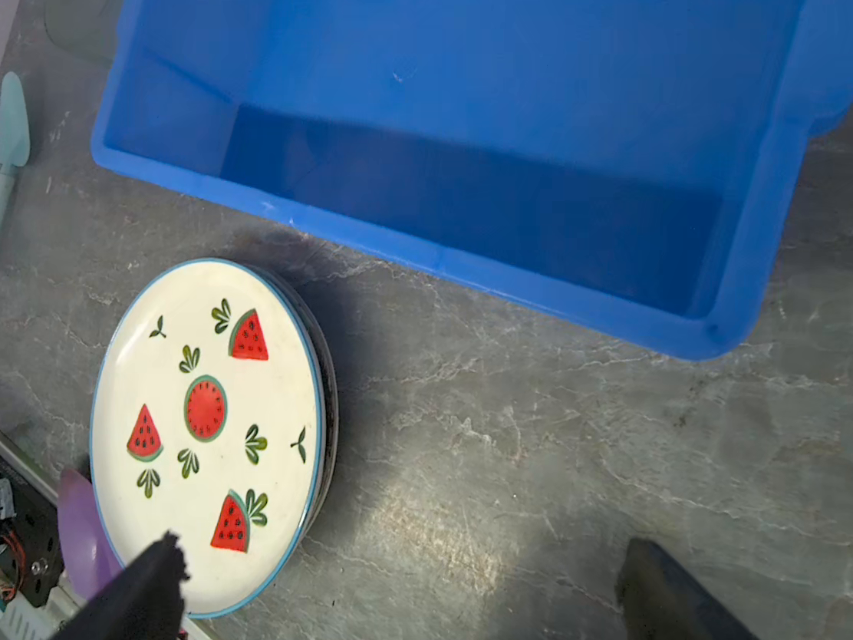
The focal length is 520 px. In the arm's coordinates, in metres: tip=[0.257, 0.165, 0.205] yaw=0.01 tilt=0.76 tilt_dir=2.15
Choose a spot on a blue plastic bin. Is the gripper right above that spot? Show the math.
Blue plastic bin: pixel (497, 54)
Where the gripper would land: (570, 433)
Error right in the image ≈ -0.029 m
Error up in the image ≈ 0.204 m
Image right, in the arm's axes = (cos(yaw), sin(yaw)) = (cos(0.01), sin(0.01)) = (1.000, 0.010)
Image up, in the arm's axes = (-sin(yaw), cos(yaw)) = (-0.010, 1.000)
Move = error right · image right + error up · image up = -0.029 · (1.000, 0.010) + 0.204 · (-0.010, 1.000) = (-0.031, 0.204) m
Target = tip + move = (0.257, 0.165) + (-0.031, 0.204) = (0.226, 0.369) m
Length of the move = √((-0.031)² + 0.204²) = 0.206 m
Lined up (within 0.02 m)? 0.206 ≥ 0.02, so no
